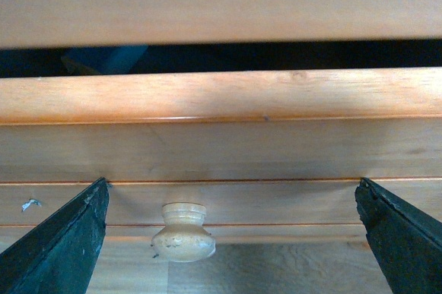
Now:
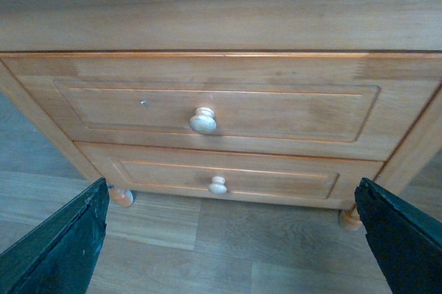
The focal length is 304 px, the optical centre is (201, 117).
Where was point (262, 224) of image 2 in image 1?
[252, 250]
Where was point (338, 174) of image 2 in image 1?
hidden
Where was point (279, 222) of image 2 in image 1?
[273, 245]
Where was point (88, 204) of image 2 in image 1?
on the gripper
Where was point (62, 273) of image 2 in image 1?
on the gripper
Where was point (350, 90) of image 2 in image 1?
out of view
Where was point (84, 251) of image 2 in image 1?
on the gripper
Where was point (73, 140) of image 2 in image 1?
out of view
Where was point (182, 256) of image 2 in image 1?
out of view
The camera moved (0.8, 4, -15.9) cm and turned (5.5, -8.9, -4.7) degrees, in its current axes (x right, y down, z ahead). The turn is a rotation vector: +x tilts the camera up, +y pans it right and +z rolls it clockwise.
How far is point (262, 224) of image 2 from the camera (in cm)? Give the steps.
Same point in image 1: (252, 250)
Lens distortion: small
With the camera's turn undone = (252, 250) rotated by (-5.5, 8.9, 4.7) degrees = (293, 299)
Disparity in y = 299 − 224 = 75 px
Pixels from centre = 299 − 117 = 182 px
Depth = (focal length × move down − pixels from centre × move ahead) ÷ disparity = (304 × 4 − 182 × (-15.9)) ÷ 75 = (1216 − (-2893.8)) ÷ 75 = 4109.8 ÷ 75 = 54.8 cm
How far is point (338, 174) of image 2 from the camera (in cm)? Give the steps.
Same point in image 1: hidden, so can't triangulate
Depth ≈ 35.1 cm
